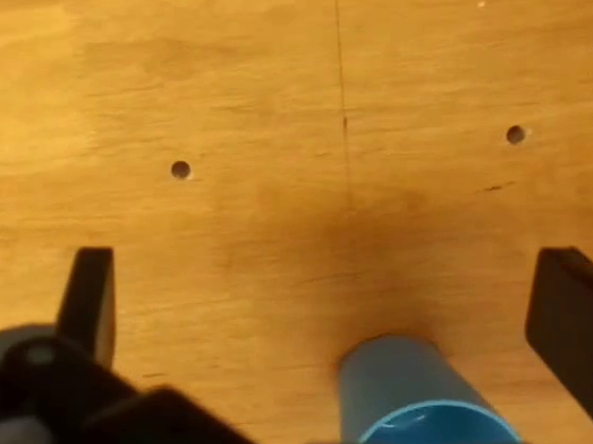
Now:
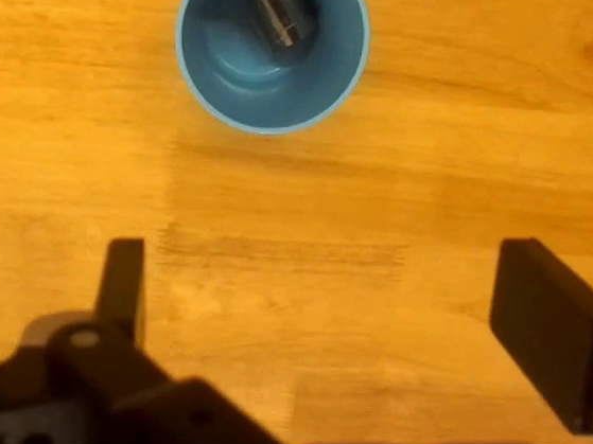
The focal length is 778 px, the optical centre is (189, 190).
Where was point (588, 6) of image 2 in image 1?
out of view
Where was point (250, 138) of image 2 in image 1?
out of view
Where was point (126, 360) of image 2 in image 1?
on the gripper
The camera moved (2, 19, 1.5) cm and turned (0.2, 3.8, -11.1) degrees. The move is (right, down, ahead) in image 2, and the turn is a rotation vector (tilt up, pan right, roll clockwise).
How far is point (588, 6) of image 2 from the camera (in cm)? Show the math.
In image 1: out of view, so can't triangulate
Depth by eye ~ 38.4 cm
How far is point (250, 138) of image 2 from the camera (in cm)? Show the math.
In image 1: out of view, so can't triangulate
Depth by eye ~ 40.3 cm
